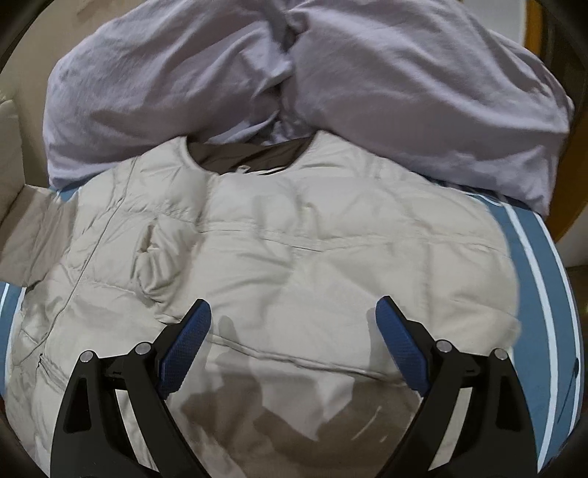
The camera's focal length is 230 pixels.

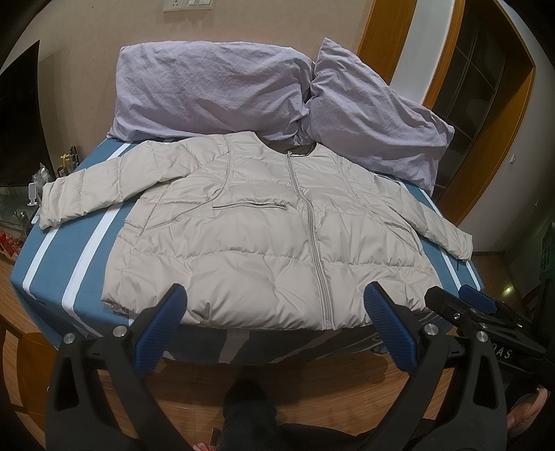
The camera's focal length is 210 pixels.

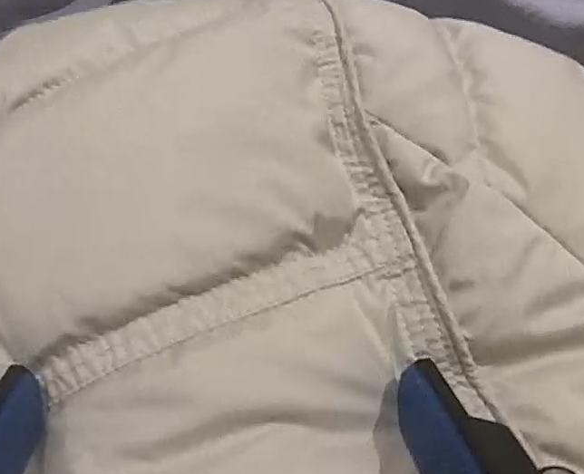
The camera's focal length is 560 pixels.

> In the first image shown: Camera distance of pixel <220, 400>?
It's about 9.6 cm away.
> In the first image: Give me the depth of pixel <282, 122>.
The depth is 29.4 cm.
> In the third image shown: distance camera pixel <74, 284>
About 11.3 cm from the camera.
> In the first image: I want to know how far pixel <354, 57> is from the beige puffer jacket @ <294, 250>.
I'd say 22.2 cm.
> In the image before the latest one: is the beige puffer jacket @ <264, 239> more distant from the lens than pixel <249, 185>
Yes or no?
no
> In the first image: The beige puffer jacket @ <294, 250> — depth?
I'd say 18.0 cm.
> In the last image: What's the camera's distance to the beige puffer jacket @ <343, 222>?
It's roughly 12.3 cm from the lens.
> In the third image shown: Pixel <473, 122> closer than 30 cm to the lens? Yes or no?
yes
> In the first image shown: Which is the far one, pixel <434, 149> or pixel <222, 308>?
pixel <434, 149>
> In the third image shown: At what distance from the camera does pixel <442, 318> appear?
It's 11.8 cm away.
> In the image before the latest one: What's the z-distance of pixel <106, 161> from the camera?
Somewhere near 37.0 cm.
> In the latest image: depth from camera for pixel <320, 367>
The depth is 11.2 cm.
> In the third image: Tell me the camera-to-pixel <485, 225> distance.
Roughly 12.2 cm from the viewpoint.
